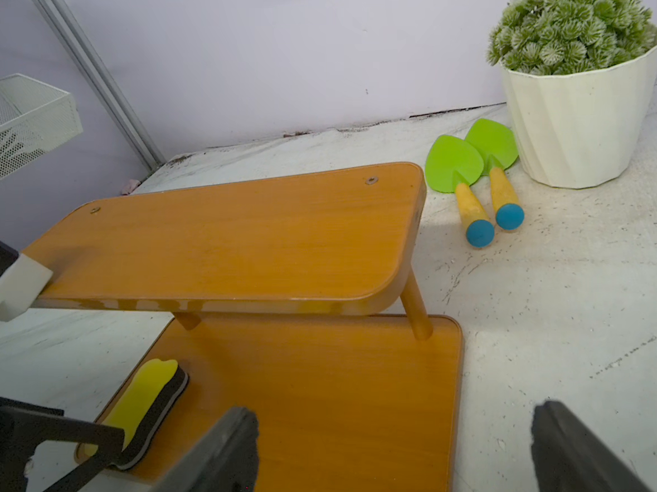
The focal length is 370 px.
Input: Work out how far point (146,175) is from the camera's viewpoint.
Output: It's roughly 91.4cm from the lens.
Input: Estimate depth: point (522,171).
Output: Around 39.3cm.
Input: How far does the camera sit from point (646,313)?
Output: 23.8cm, roughly.
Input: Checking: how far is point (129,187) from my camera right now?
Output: Point (129,187) sits about 86.3cm away.
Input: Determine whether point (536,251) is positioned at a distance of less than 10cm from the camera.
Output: No.
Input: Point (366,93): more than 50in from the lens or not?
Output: No.
